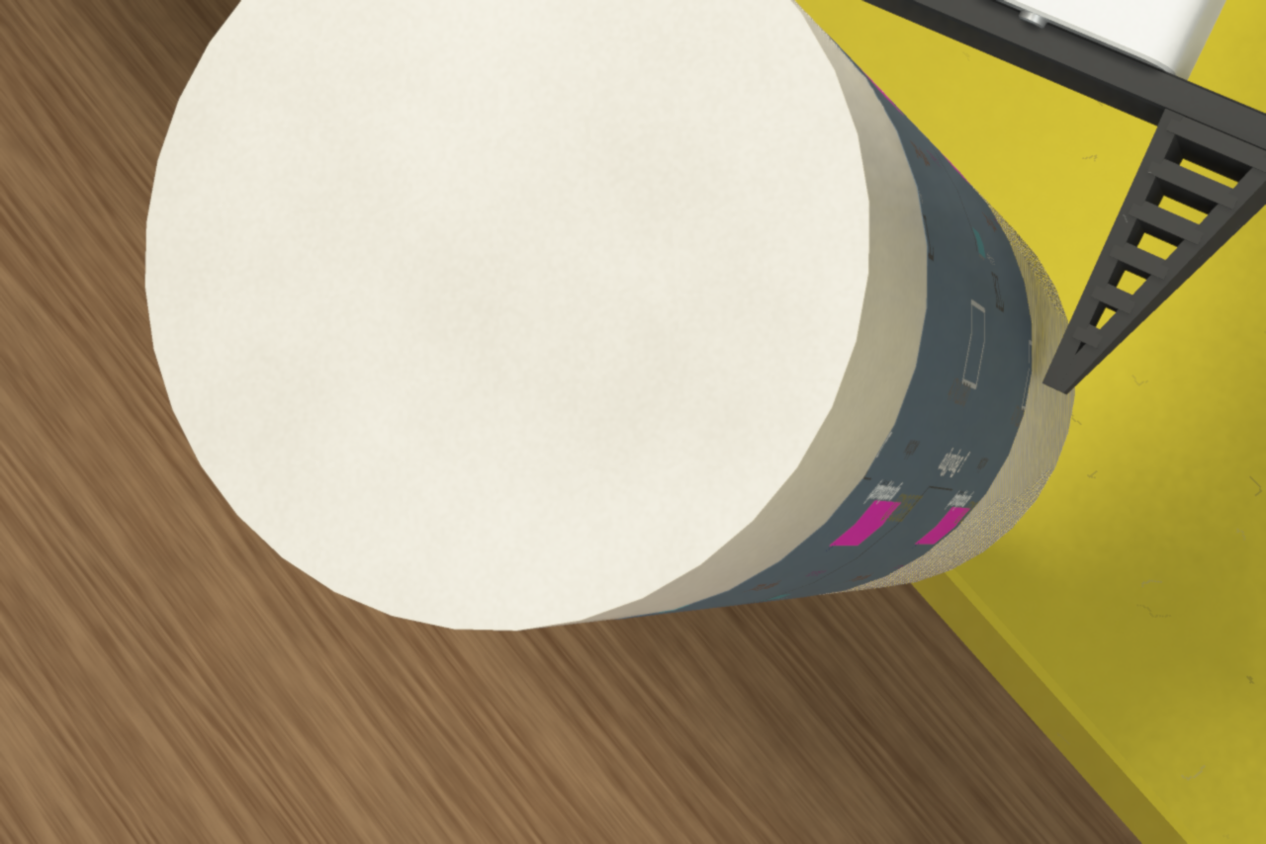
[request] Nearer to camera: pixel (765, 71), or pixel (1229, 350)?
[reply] Pixel (765, 71)
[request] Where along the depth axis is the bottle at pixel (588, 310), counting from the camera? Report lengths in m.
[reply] Around 0.263 m
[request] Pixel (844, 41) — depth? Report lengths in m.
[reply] Around 0.703 m
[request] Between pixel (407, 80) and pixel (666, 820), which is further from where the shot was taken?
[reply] Pixel (666, 820)
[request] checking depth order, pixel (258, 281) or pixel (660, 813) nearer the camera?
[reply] Pixel (258, 281)
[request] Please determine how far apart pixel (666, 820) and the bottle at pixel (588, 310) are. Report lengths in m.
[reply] Around 1.187 m
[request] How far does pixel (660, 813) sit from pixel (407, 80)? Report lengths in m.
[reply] Around 1.188 m
